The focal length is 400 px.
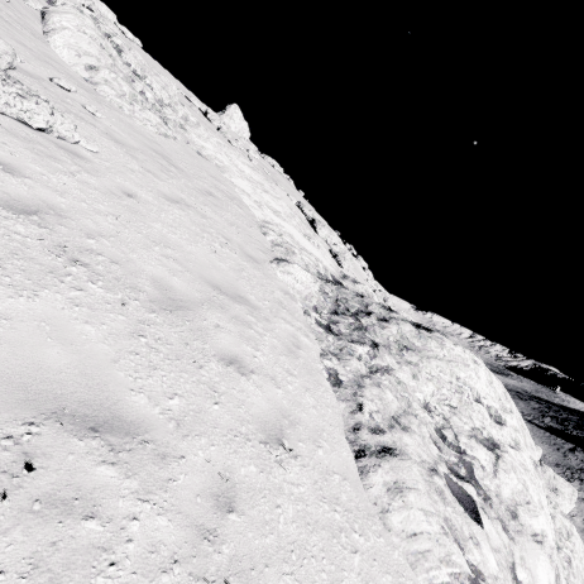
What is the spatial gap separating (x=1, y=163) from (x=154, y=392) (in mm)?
4230

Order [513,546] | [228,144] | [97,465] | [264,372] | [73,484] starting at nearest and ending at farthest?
[73,484], [97,465], [264,372], [513,546], [228,144]

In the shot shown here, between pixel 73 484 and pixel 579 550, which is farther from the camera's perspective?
pixel 579 550

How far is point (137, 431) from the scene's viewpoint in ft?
11.4

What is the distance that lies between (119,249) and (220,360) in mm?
2294

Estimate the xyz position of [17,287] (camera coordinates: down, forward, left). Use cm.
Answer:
(-3, 396, 275)

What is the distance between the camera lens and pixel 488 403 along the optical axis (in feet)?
33.2

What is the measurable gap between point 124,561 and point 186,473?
3.17ft

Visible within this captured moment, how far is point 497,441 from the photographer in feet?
30.6

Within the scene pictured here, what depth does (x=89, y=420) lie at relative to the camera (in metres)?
3.26

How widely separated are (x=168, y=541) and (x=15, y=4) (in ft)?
57.8

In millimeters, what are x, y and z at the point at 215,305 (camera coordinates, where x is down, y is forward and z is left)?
(240, 6518, 1253)

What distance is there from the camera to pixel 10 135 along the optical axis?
6.53 m

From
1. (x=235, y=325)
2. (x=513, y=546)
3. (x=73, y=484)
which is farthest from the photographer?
(x=513, y=546)

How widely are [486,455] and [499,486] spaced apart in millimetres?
627

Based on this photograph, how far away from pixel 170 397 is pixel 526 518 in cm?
786

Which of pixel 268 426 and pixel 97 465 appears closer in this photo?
pixel 97 465

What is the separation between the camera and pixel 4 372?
3.12 m

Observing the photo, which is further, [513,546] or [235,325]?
[513,546]

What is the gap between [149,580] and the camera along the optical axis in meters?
2.61

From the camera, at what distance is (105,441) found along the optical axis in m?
3.20

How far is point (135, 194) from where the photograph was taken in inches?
318

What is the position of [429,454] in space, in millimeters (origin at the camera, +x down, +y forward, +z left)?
(3015, 7308, -2512)
